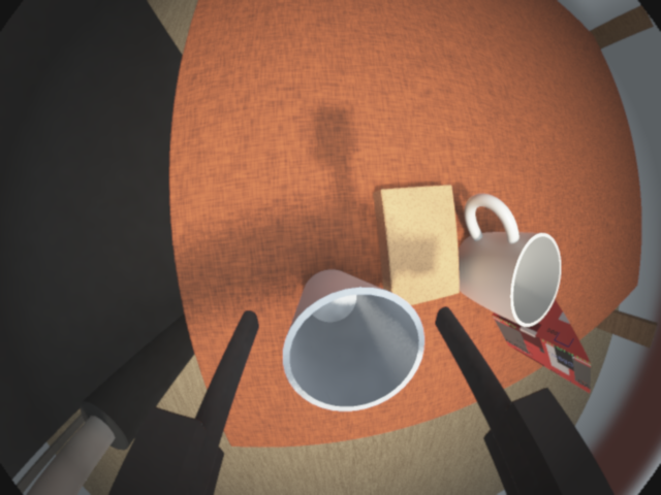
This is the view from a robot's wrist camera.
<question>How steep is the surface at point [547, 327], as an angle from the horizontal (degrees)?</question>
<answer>90</answer>
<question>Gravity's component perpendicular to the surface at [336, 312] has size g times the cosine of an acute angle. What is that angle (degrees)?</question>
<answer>0</answer>
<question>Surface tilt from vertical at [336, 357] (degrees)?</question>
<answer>6</answer>
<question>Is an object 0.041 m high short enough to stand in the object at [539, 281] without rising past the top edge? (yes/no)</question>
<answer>Yes</answer>
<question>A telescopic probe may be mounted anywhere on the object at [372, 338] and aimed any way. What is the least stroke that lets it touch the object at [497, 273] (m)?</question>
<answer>0.082</answer>
